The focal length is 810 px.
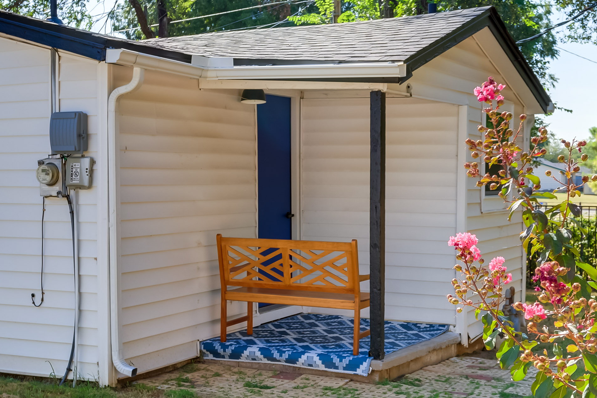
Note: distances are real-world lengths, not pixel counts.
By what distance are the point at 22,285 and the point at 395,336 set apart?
326cm

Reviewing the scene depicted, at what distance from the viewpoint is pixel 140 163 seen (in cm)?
634

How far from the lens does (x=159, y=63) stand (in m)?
6.13

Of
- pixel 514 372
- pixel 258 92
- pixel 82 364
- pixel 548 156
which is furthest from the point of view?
pixel 258 92

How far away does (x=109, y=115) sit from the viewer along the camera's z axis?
5.99 m

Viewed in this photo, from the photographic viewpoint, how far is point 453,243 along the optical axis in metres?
2.15

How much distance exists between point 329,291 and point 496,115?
180 inches

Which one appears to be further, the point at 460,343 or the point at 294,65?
the point at 460,343

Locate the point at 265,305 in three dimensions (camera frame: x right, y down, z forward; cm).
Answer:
(-32, 105, 806)

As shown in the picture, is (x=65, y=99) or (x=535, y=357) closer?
(x=535, y=357)

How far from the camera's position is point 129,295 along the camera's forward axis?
625 cm

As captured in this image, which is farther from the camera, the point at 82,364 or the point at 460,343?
the point at 460,343

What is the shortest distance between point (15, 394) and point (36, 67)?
245cm

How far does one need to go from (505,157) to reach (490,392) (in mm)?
4449

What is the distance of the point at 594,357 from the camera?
1957 mm

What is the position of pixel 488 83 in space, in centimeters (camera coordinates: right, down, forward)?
(55, -34, 234)

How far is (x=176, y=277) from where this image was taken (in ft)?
22.1

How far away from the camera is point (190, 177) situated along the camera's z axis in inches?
273

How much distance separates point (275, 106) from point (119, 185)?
8.45 ft

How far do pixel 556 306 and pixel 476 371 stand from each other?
206 inches

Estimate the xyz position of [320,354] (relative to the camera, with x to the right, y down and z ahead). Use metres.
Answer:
(0.18, 1.26, 6.64)

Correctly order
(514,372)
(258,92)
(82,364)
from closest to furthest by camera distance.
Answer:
(514,372) → (82,364) → (258,92)

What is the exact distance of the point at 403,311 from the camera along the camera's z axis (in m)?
8.13
